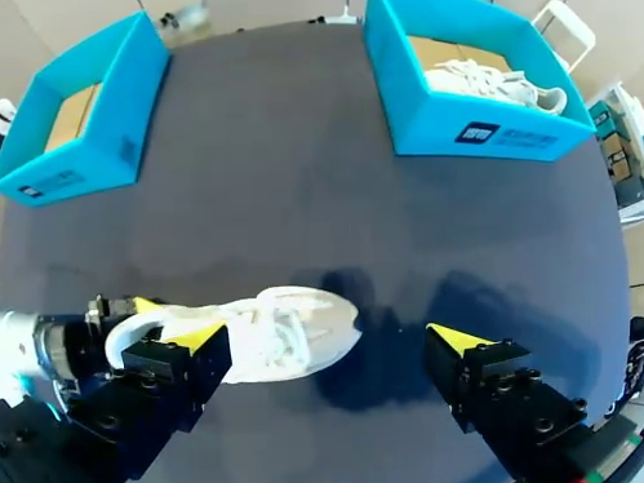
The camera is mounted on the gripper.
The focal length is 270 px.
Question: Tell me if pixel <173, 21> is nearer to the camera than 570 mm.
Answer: No.

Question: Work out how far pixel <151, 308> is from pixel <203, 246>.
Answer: They're about 110 mm apart.

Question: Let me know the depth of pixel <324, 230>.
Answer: 351 mm from the camera.

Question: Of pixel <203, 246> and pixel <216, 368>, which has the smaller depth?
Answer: I'd say pixel <216, 368>.

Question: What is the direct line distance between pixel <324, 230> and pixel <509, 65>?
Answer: About 598 mm apart.

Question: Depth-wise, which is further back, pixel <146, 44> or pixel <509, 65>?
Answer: Pixel <509, 65> is further.

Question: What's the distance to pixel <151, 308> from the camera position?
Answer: Around 282 mm.

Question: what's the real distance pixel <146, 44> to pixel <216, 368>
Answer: I get 526 mm.

